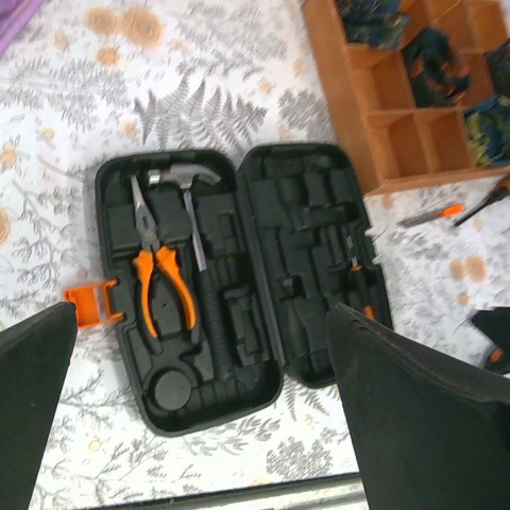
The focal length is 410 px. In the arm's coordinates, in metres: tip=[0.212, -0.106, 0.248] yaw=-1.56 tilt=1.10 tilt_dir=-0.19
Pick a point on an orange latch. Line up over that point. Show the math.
Orange latch: pixel (85, 296)
Going straight down, the gripper lands at: (104, 326)
Offset right in the image ≈ -0.019 m
Offset up in the image ≈ 0.025 m
Image right, in the arm's axes = (cos(yaw), sin(yaw)) = (cos(-1.56), sin(-1.56)) = (0.011, -1.000)
Image up, in the arm's axes = (-sin(yaw), cos(yaw)) = (1.000, 0.011)
Move = offset right * image right + offset up * image up = -0.019 * (0.011, -1.000) + 0.025 * (1.000, 0.011) = (0.025, 0.019) m
Target = tip + move = (0.212, -0.106) + (0.025, 0.019) = (0.237, -0.087) m
Length of the move = sqrt(0.025^2 + 0.019^2) = 0.031 m
Lined up before moving (within 0.02 m)? 0.031 >= 0.02, so no
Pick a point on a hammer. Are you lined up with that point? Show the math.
Hammer: pixel (182, 174)
Going straight down, the gripper lands at: (104, 326)
Offset right in the image ≈ 0.063 m
Offset up in the image ≈ 0.144 m
Image right, in the arm's axes = (cos(yaw), sin(yaw)) = (cos(-1.56), sin(-1.56)) = (0.011, -1.000)
Image up, in the arm's axes = (-sin(yaw), cos(yaw)) = (1.000, 0.011)
Move = offset right * image right + offset up * image up = 0.063 * (0.011, -1.000) + 0.144 * (1.000, 0.011) = (0.145, -0.061) m
Target = tip + move = (0.212, -0.106) + (0.145, -0.061) = (0.357, -0.167) m
Length of the move = sqrt(0.145^2 + (-0.061)^2) = 0.157 m
Lined up (within 0.02 m)? 0.157 >= 0.02, so no
